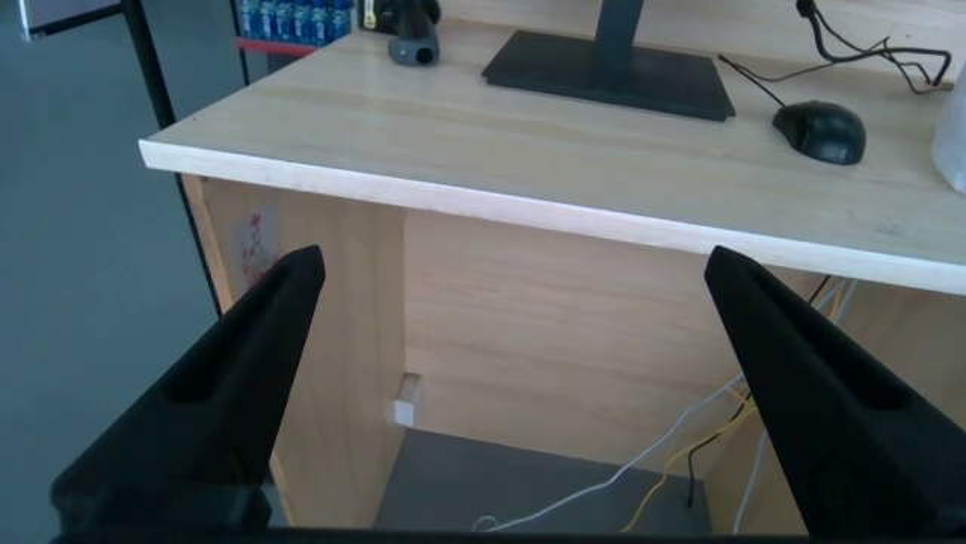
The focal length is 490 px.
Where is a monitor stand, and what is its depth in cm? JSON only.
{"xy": [601, 70], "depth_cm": 46.3}
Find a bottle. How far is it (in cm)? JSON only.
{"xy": [269, 32], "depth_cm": 144.4}
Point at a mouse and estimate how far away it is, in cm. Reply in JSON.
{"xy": [823, 129], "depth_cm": 36.9}
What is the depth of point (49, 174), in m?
1.87
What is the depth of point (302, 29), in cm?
139.2
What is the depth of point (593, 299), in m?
0.86
